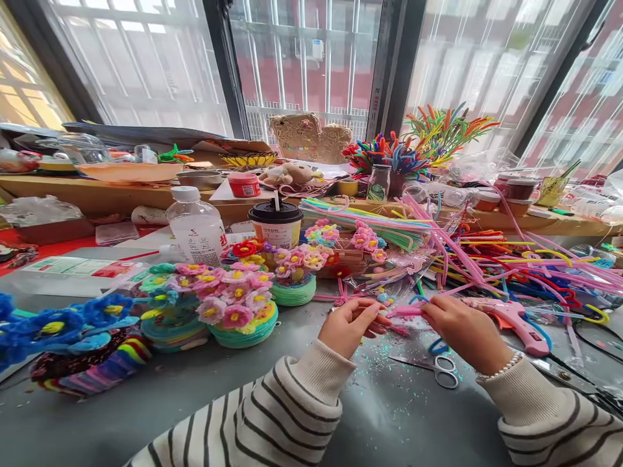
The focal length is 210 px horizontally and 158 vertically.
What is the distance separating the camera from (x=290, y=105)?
1027 millimetres

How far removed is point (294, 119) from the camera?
99.3cm

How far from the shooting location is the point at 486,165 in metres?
0.578

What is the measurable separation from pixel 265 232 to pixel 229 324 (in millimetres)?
180

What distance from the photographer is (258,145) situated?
926 mm

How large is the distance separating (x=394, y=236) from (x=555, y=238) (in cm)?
60.2

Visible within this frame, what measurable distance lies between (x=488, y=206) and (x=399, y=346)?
50.1cm

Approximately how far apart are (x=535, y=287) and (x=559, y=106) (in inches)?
46.22

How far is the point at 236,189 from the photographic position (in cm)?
50.1

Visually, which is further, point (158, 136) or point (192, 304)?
point (158, 136)

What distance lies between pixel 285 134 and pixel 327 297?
1040mm

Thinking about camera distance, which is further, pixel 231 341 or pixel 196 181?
pixel 196 181

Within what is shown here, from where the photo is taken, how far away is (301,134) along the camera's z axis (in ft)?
3.367

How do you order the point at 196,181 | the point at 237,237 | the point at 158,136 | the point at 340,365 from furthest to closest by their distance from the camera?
the point at 158,136, the point at 196,181, the point at 237,237, the point at 340,365

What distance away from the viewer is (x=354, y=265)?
39.7 centimetres

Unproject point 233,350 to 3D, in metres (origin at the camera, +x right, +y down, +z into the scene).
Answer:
(-0.094, 0.199, 0.300)

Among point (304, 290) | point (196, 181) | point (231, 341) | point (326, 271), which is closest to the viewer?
point (231, 341)

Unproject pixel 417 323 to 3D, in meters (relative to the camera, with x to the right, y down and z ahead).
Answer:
(0.170, 0.194, 0.304)

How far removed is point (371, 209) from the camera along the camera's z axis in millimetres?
487

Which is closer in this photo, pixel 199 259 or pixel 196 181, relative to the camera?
pixel 199 259

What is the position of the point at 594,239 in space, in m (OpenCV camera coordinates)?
(0.886, 0.029, 0.452)

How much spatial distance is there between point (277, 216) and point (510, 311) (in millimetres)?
442

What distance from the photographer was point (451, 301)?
0.768 feet
